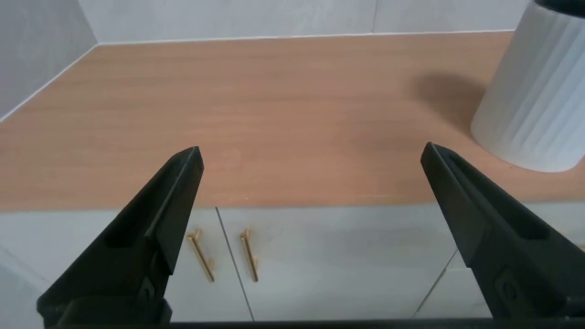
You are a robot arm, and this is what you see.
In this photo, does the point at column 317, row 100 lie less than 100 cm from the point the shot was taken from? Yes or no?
Yes.
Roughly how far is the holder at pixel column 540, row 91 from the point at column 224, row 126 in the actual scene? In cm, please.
45.6
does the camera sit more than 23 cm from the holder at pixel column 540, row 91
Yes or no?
Yes.
